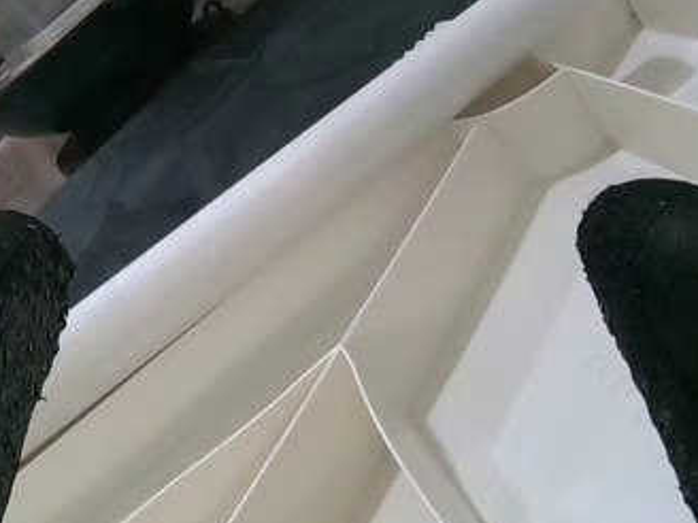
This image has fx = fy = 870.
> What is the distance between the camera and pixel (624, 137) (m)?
~0.283 metres
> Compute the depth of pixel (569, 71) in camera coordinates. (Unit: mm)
~286 millimetres
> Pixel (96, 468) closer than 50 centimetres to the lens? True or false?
true
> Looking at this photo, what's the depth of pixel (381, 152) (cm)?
~29.5 centimetres
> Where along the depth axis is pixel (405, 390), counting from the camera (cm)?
~26.3 centimetres
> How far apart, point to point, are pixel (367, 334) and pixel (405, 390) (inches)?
~0.8 inches
